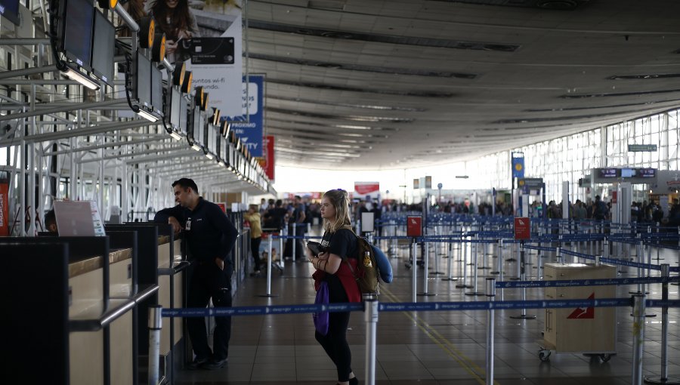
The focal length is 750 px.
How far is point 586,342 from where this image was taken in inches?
300

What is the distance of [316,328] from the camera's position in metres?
5.91

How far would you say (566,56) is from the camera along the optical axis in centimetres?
2548

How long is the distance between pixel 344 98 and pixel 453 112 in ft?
21.5

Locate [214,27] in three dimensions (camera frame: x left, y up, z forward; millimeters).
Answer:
(2346, 3098, 14094)

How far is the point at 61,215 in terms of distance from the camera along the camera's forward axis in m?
4.55

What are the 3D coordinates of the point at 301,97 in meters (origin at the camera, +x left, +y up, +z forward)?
(2.06, 5.03, 39.81)

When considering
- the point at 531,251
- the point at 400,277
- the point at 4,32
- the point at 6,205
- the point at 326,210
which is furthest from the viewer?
the point at 531,251

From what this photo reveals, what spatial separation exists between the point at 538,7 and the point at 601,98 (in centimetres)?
1808

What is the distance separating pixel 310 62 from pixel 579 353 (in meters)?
22.9

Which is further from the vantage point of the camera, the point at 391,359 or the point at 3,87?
the point at 3,87

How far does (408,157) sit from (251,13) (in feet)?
186

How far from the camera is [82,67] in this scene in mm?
5715

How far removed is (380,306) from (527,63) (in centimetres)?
2379

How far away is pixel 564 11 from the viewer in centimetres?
1967

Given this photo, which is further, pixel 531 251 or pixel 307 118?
pixel 307 118

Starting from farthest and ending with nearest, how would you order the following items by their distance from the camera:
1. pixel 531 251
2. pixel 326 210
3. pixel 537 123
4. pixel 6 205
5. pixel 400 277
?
pixel 537 123
pixel 531 251
pixel 400 277
pixel 6 205
pixel 326 210

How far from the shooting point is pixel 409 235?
14258 millimetres

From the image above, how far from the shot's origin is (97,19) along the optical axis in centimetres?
611

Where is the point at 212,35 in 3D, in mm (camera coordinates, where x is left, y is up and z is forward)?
(2407, 2965, 14203)

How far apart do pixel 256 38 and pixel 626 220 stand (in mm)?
15795

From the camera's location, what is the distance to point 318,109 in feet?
143

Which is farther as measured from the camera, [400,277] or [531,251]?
[531,251]
